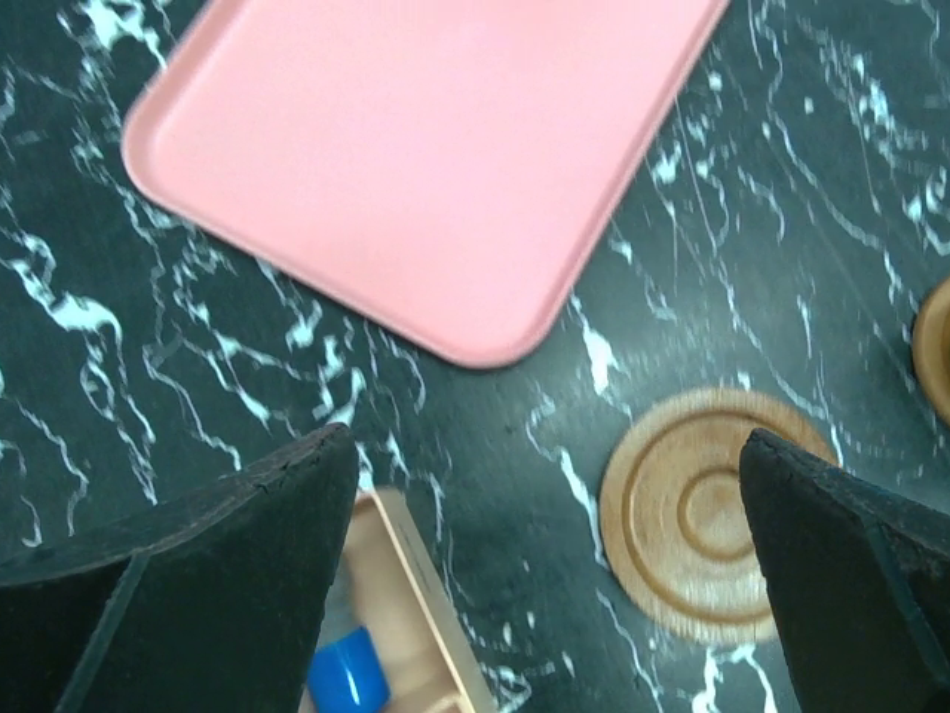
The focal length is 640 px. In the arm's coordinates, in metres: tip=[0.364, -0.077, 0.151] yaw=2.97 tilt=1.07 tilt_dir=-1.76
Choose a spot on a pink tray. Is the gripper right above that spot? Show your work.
Pink tray: pixel (400, 141)
Going straight down, the gripper lands at: (539, 462)
Error right in the picture ≈ -0.068 m
Error up in the picture ≈ 0.153 m
Picture right, in the arm's axes = (cos(yaw), sin(yaw)) = (cos(2.97), sin(2.97)) = (-0.985, 0.171)
Picture up, in the arm's axes = (-sin(yaw), cos(yaw)) = (-0.171, -0.985)
Move = error right * picture right + error up * picture up = -0.068 * (-0.985, 0.171) + 0.153 * (-0.171, -0.985) = (0.041, -0.162) m
Target = tip + move = (0.364, -0.077) + (0.041, -0.162) = (0.405, -0.239) m
Length of the move = sqrt(0.041^2 + (-0.162)^2) = 0.167 m
Lined up (within 0.02 m)? 0.167 >= 0.02, so no
